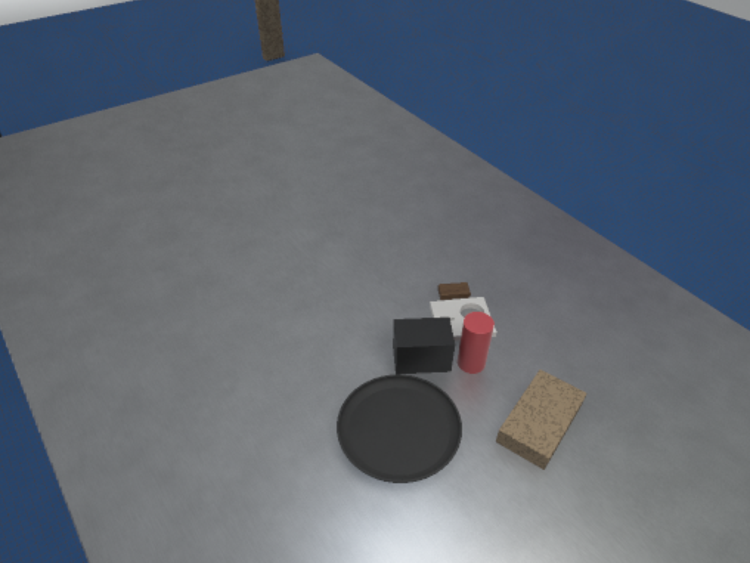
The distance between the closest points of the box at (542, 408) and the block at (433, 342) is 110mm.
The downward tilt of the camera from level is 43°.
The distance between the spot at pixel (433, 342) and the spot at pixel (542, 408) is 173mm.
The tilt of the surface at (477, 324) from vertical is 89°.
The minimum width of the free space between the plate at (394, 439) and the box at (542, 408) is 46mm.
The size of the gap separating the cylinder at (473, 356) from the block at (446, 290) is 113mm.
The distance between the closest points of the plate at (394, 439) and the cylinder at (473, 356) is 57mm.
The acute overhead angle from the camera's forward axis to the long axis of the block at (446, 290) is 84°.
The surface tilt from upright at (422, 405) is 90°.
